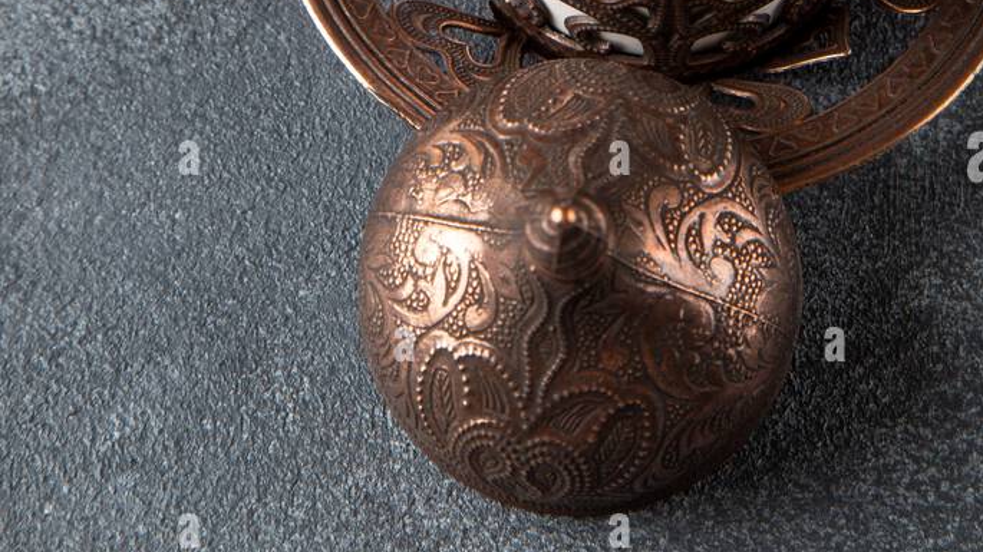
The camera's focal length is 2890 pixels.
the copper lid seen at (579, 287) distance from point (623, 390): 1.8 cm
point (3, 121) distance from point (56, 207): 1.9 cm
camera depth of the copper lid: 39.6 cm
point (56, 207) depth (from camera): 48.1 cm
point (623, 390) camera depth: 40.2 cm
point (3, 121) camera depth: 48.9 cm
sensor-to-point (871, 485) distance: 45.8 cm
